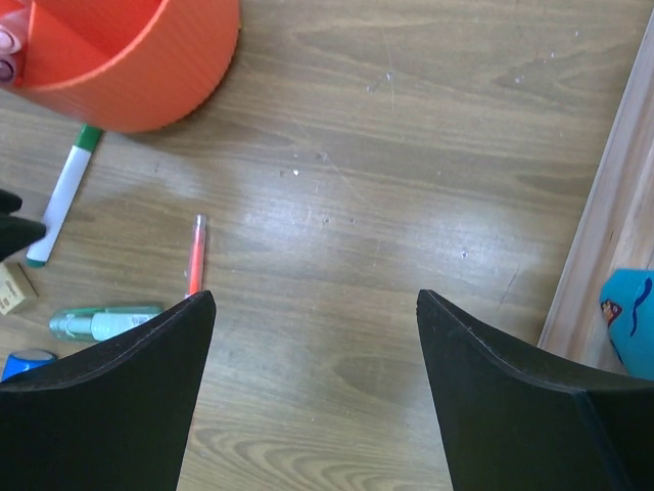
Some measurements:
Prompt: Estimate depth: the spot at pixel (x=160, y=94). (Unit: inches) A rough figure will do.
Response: 9 inches.

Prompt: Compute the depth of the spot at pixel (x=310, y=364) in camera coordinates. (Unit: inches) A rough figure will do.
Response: 10 inches.

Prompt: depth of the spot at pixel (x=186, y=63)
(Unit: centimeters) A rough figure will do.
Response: 22 centimeters.

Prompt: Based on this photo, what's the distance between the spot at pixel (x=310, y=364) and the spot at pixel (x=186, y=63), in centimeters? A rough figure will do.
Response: 19 centimeters.

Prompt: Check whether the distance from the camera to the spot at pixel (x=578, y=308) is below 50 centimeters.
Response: Yep.

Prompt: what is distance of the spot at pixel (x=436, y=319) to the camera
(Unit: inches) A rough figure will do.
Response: 5 inches.

